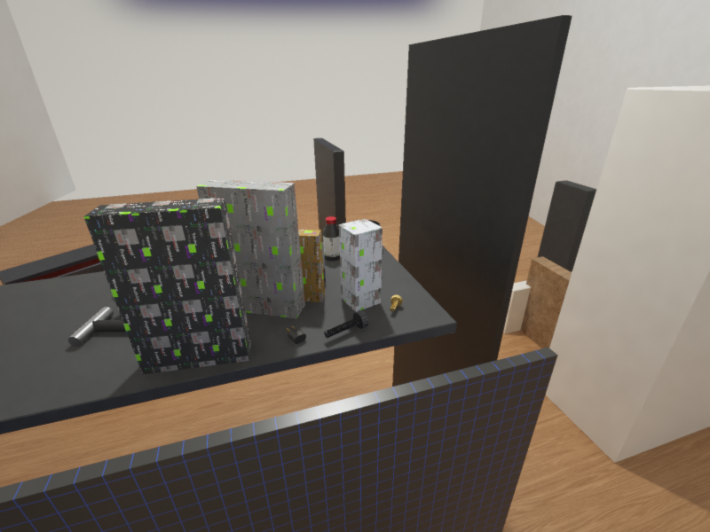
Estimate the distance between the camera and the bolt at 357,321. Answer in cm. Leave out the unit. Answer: 79.3
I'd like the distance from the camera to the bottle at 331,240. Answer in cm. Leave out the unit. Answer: 107.5
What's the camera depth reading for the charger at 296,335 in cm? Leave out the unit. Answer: 75.5
